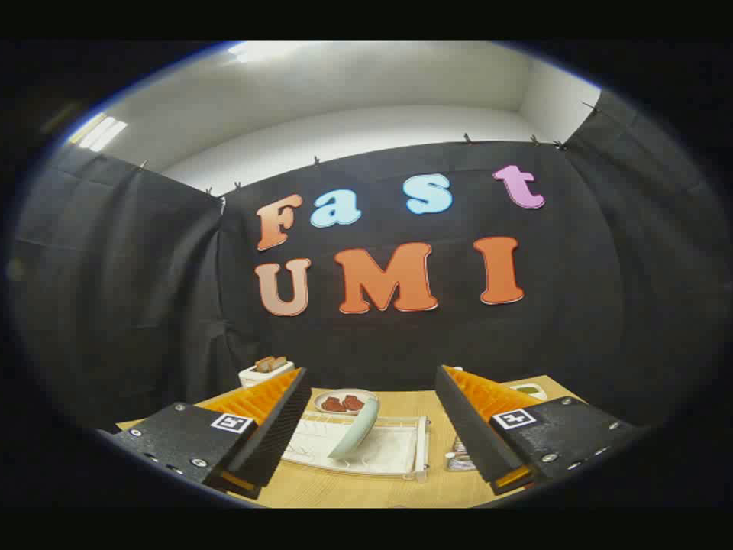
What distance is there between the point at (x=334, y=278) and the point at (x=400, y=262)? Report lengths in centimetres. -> Straight line: 25.0 centimetres.
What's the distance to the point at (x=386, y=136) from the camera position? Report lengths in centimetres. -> Around 107.8 centimetres.
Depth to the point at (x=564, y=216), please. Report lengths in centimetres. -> Maybe 71.7 centimetres.
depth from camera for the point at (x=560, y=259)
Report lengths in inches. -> 28.1 inches from the camera.
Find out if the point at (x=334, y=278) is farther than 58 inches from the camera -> No.
